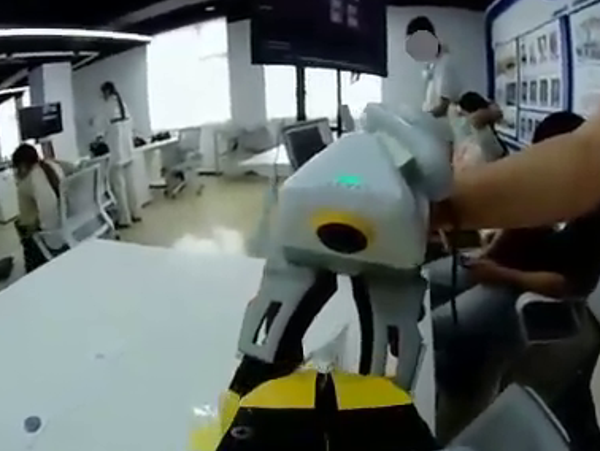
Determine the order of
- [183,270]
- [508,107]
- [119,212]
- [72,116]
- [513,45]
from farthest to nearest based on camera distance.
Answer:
[72,116]
[119,212]
[508,107]
[513,45]
[183,270]

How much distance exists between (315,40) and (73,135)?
6.949 meters

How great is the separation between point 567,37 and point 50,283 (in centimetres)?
311.4

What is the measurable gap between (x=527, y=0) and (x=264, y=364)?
350.3 centimetres

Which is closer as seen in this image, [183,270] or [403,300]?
[403,300]

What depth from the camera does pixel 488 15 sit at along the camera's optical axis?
3269mm

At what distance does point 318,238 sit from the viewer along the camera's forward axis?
5.94 inches

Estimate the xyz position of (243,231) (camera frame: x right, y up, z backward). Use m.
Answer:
(-0.555, -0.055, -3.282)

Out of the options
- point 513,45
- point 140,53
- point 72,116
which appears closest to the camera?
point 513,45

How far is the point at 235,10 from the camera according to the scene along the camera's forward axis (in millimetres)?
4361

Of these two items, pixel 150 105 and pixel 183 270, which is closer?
pixel 183 270

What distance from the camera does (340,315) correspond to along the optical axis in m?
0.671

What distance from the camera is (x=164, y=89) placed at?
5126mm

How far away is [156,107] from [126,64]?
1200 millimetres

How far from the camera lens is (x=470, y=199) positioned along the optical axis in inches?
9.66

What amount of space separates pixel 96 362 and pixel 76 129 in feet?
23.936

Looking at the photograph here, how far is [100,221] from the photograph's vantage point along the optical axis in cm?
223.7

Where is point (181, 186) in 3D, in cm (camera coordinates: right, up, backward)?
(-167.3, 53.7, -452.5)

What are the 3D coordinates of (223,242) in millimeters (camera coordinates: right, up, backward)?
(-713, -155, -3057)

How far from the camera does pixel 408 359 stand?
6.19 inches

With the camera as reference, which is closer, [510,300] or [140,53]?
[510,300]

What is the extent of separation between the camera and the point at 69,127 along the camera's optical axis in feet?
18.106

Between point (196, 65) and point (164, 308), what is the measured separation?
17.011 feet
